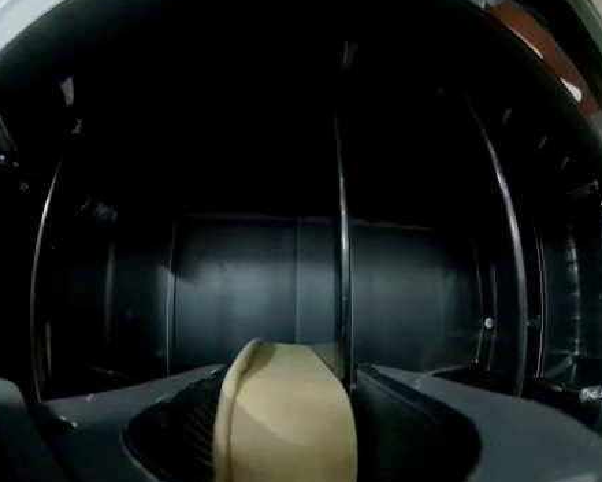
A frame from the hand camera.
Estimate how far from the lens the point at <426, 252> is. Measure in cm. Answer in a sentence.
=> It's 34.1 cm away.
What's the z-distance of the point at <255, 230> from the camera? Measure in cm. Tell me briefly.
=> Roughly 33.5 cm.
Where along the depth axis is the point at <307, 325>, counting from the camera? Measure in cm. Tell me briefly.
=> Close to 30.6 cm.
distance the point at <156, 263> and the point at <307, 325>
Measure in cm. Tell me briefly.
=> About 27.0 cm apart.
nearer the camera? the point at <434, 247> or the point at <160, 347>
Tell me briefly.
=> the point at <160, 347>
